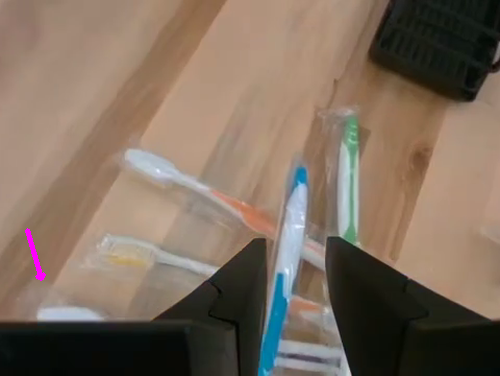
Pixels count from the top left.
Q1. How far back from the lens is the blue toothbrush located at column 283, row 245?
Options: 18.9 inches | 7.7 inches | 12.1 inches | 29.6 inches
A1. 7.7 inches

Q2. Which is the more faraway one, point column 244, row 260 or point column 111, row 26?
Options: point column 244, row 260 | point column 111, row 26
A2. point column 111, row 26

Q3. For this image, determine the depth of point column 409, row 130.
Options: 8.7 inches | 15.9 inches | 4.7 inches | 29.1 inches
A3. 8.7 inches

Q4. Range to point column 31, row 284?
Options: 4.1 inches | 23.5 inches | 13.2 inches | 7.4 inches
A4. 7.4 inches

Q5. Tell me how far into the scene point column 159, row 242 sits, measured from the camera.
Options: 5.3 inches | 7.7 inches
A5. 7.7 inches

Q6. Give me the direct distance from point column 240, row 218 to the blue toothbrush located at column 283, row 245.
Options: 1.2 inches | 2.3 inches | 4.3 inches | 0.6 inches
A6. 1.2 inches

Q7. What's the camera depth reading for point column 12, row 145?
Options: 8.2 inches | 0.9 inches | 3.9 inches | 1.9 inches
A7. 8.2 inches

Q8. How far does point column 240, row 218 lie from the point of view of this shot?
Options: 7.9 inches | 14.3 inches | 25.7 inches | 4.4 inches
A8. 7.9 inches

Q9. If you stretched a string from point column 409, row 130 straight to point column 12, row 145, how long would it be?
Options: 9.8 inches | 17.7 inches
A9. 9.8 inches

